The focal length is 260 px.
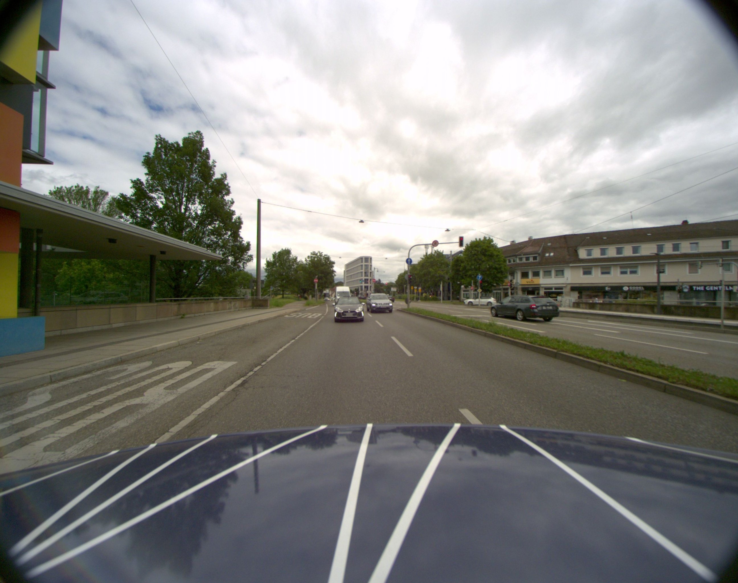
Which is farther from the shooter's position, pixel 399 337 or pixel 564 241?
pixel 564 241

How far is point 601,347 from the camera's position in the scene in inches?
329

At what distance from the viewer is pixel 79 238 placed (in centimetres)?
804

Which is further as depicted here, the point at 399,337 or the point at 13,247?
the point at 399,337

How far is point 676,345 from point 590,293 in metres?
41.0

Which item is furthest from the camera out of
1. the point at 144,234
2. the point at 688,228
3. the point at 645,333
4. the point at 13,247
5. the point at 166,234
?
the point at 688,228

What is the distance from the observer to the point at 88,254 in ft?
37.3

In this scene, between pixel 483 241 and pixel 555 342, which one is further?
pixel 483 241

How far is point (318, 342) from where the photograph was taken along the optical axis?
30.5 ft

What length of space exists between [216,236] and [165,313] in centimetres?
1025

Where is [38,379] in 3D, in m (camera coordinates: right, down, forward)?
(-5.92, 1.51, 4.62)

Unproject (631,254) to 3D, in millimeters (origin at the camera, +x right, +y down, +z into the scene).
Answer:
(38317, -5878, 37990)

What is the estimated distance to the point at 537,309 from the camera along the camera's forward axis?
531 inches

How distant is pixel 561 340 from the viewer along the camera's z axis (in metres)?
9.37

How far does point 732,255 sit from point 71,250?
62.3 metres

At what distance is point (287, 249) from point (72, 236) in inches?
2375

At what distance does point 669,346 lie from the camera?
8530 millimetres

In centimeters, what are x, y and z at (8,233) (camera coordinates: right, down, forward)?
(-806, -135, 577)

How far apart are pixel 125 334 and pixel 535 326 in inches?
710

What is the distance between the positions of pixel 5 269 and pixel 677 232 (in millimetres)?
63940

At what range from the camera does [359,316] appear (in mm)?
14640

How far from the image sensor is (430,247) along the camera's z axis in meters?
23.5

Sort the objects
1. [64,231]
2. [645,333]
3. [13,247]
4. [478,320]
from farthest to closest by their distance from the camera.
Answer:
[478,320]
[645,333]
[64,231]
[13,247]
